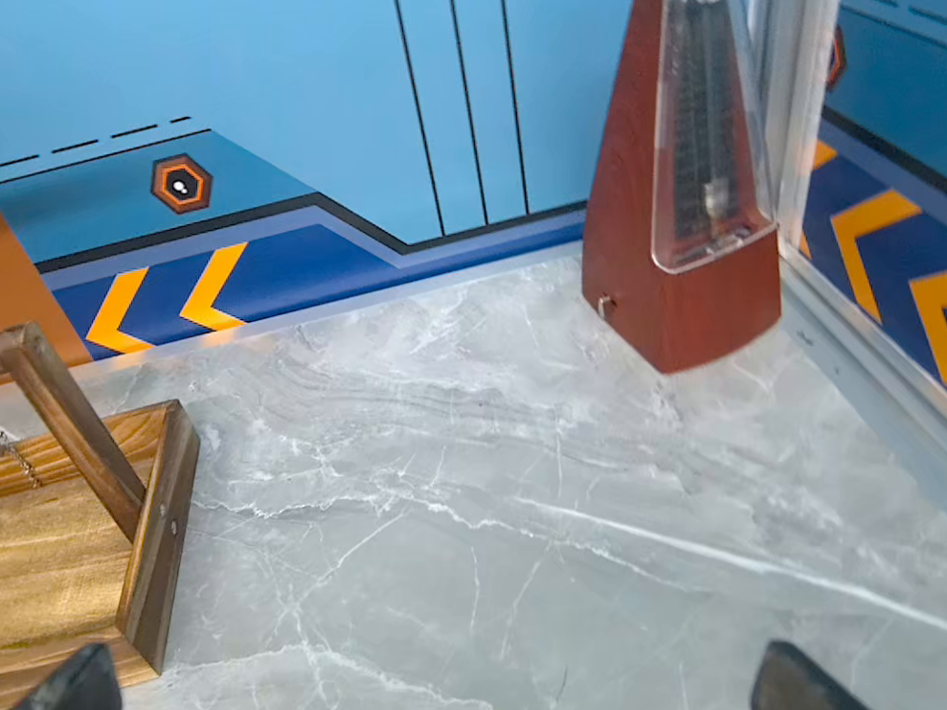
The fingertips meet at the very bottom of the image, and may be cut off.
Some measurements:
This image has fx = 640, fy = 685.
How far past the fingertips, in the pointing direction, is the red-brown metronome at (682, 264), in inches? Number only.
10.9

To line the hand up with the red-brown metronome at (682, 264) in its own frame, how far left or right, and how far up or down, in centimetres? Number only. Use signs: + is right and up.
[+13.8, -5.5]

